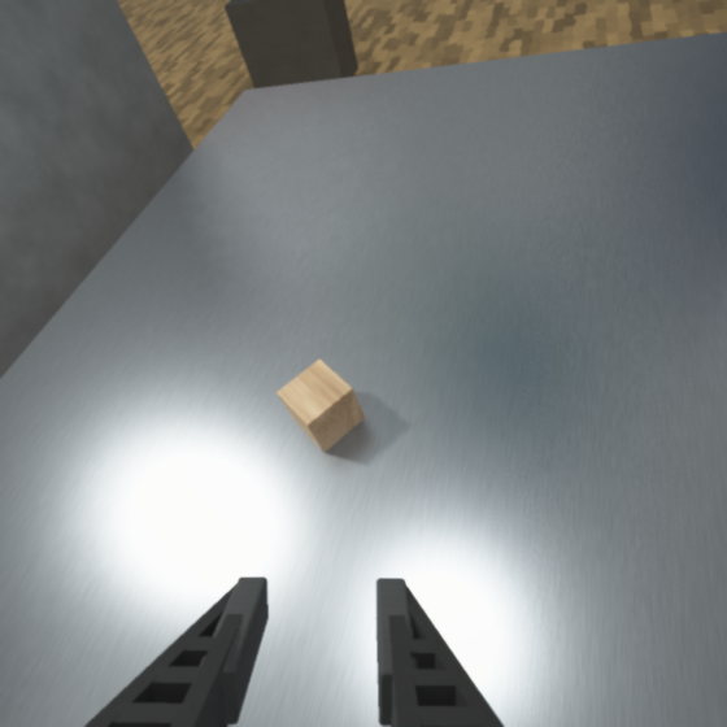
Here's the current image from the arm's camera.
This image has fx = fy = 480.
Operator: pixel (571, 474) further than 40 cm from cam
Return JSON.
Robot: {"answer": false}
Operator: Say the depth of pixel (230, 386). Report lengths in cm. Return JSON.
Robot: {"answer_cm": 38.7}
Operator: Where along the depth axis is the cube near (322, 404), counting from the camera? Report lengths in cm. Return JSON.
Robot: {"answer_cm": 30.9}
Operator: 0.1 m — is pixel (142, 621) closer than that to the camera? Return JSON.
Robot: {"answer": false}
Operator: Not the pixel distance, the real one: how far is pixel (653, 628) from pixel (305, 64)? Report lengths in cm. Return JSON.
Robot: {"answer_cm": 244.0}
